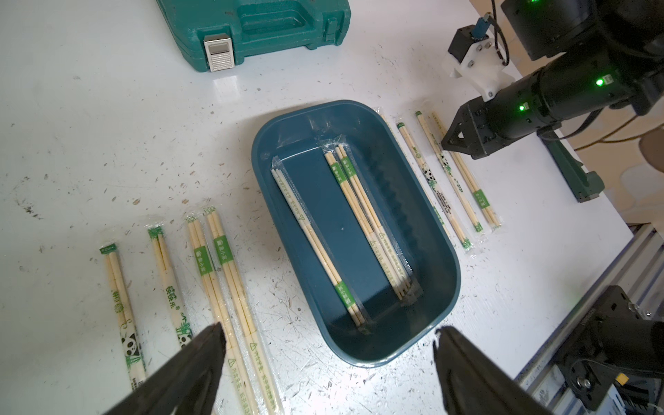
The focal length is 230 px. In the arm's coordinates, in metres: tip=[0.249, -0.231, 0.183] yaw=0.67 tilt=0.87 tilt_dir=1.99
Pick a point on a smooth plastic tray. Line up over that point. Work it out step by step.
Smooth plastic tray: at (289, 136)
Spot straight below the gripper: (288, 316)
Offset right in the picture ~ -0.014 m
Offset up in the picture ~ 0.185 m
Picture right, in the arm's axes = (cos(yaw), sin(yaw)) = (cos(0.67), sin(0.67)) = (0.784, 0.621)
Picture up, in the arm's axes = (-sin(yaw), cos(yaw)) = (-0.621, 0.784)
Move = offset right * picture right + offset up * picture up = -0.014 * (0.784, 0.621) + 0.185 * (-0.621, 0.784) = (-0.126, 0.136) m
Goal = tip + move = (0.249, -0.231) + (-0.126, 0.136) = (0.123, -0.095) m
Length of the move = sqrt((-0.126)**2 + 0.136**2) = 0.185 m
Already lined up (within 0.02 m)? 0.185 >= 0.02, so no
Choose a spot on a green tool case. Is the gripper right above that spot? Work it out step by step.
Green tool case: at (264, 26)
Spot straight below the gripper: (288, 316)
Offset right in the picture ~ -0.059 m
Offset up in the picture ~ 0.349 m
Picture right, in the arm's axes = (cos(yaw), sin(yaw)) = (cos(0.67), sin(0.67)) = (0.784, 0.621)
Picture up, in the arm's axes = (-sin(yaw), cos(yaw)) = (-0.621, 0.784)
Move = offset right * picture right + offset up * picture up = -0.059 * (0.784, 0.621) + 0.349 * (-0.621, 0.784) = (-0.263, 0.237) m
Goal = tip + move = (0.249, -0.231) + (-0.263, 0.237) = (-0.014, 0.006) m
Length of the move = sqrt((-0.263)**2 + 0.237**2) = 0.354 m
Lined up (within 0.02 m)? 0.354 >= 0.02, so no
